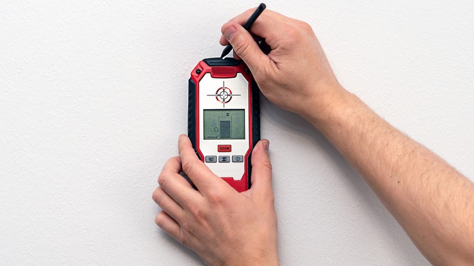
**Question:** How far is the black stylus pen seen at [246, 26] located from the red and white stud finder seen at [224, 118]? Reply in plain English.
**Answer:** The 3D distance between the black stylus pen seen at [246, 26] and the red and white stud finder seen at [224, 118] comes to 0.114 meters.

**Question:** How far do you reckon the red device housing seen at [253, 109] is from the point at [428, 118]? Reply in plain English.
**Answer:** A straight line from the red device housing seen at [253, 109] to the point at [428, 118] would be 0.224 meters long.

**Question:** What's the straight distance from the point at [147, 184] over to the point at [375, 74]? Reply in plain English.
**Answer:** The segment joining the point at [147, 184] and the point at [375, 74] has a length of 0.317 meters.

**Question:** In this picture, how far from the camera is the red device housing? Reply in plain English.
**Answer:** The distance between the camera and the red device housing comes out to 0.783 meters.

